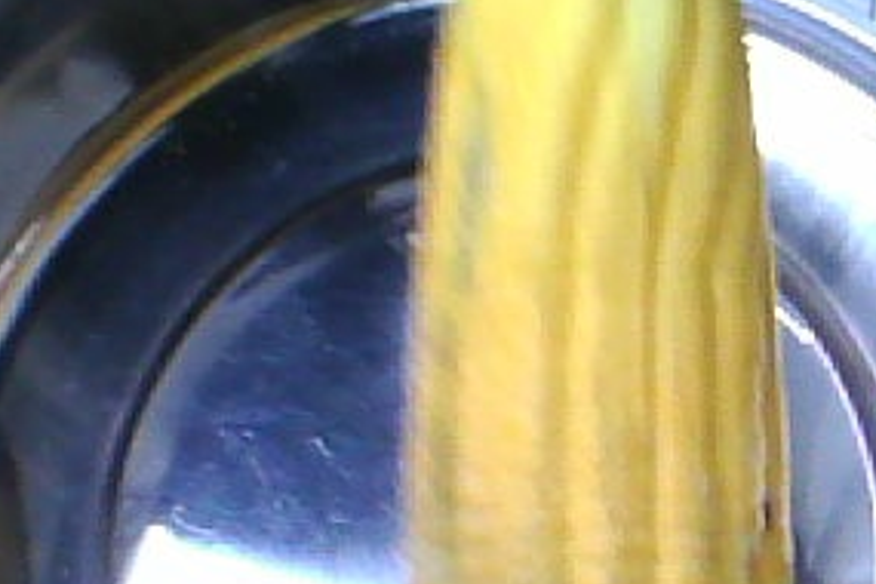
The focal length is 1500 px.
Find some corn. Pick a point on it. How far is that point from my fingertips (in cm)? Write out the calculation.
Where the fingertips would meet: at (454, 518), depth ≈ 11.7 cm
Corn: at (594, 434), depth ≈ 15.1 cm
Ahead = object depth - fingertip depth = 15.1 - 11.7 = 3.4 cm
Right of the fingertips ≈ 1.4 cm
Down from the fingertips ≈ 0.1 cm
Distance = √(ahead² + right² + down²) = √(3.4² + 1.4² + 0.1²) = 3.7 cm
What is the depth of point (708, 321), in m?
0.156
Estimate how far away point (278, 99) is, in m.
0.253
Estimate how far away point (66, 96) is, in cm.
24.1
